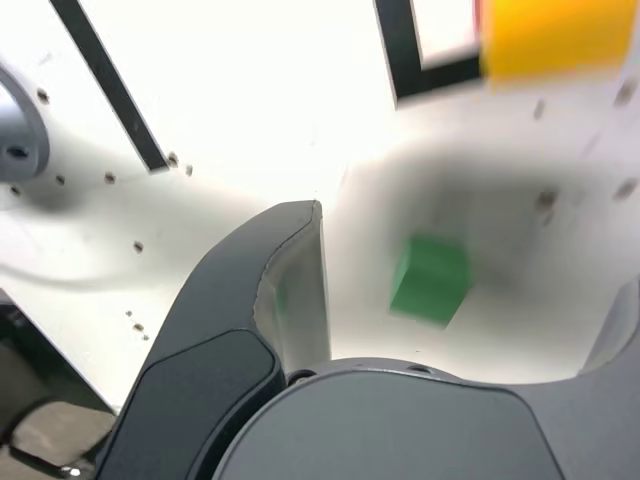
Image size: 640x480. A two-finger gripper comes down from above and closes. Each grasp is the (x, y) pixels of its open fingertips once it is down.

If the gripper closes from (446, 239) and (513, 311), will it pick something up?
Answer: No

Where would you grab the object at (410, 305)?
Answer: [[385, 257], [473, 284]]

